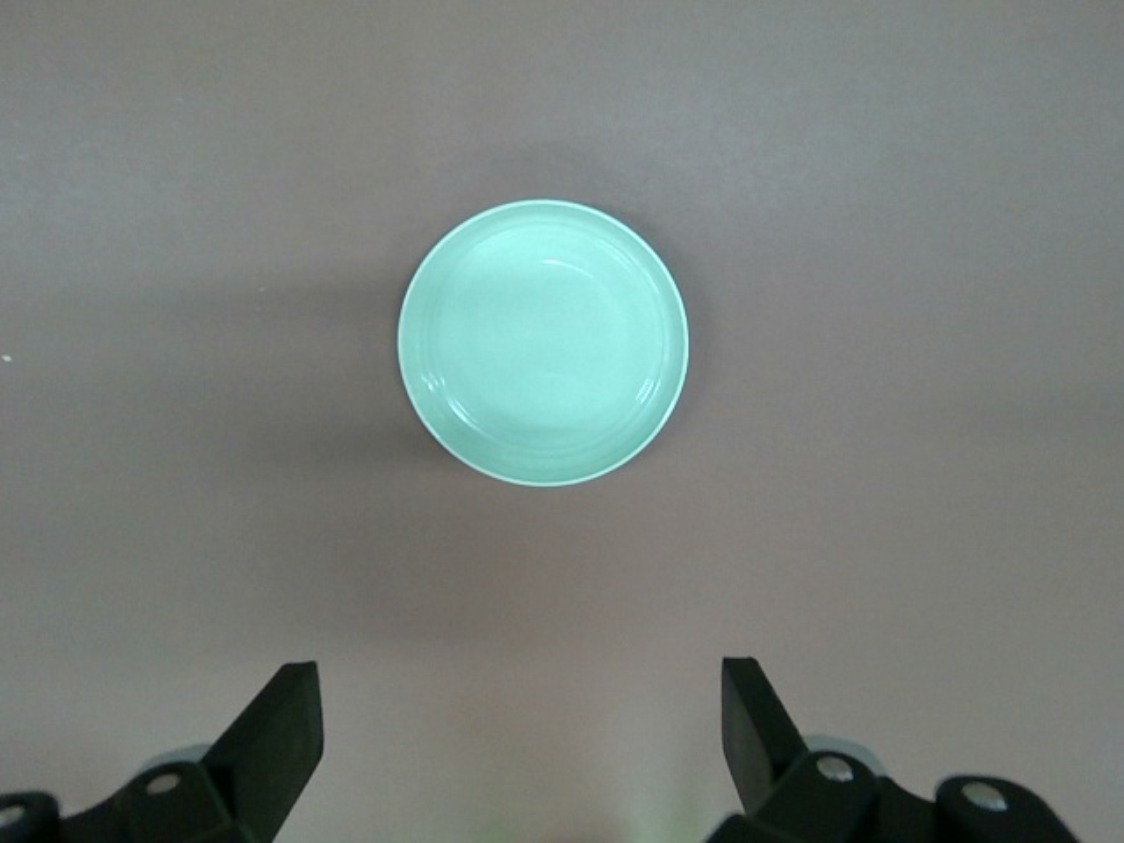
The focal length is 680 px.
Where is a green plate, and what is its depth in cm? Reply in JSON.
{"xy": [545, 320], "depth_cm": 48.0}
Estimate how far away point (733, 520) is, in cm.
52.7
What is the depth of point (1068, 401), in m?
0.495
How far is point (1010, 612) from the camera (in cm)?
54.7
